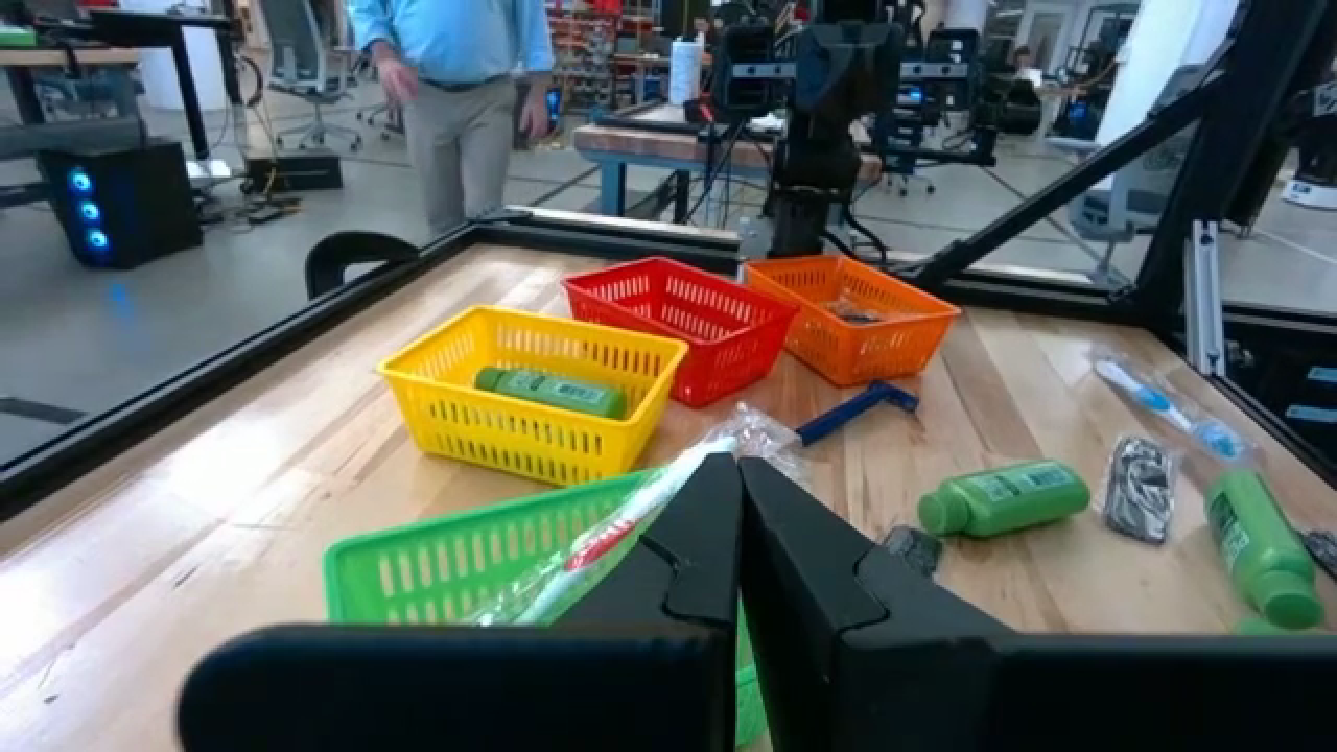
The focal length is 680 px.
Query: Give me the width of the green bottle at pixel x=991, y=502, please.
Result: 1.3 in
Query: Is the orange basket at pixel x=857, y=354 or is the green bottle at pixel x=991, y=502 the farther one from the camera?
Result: the orange basket
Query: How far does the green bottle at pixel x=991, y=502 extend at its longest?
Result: 3.9 in
